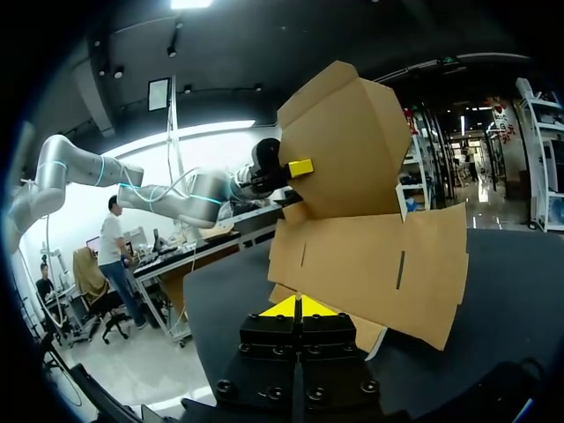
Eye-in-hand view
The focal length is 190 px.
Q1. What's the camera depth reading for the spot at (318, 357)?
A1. 61 millimeters.

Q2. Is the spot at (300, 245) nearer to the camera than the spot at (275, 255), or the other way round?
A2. The spot at (300, 245).

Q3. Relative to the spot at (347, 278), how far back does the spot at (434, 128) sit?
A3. 1436 millimeters.

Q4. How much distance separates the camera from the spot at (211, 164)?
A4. 3036 millimeters.

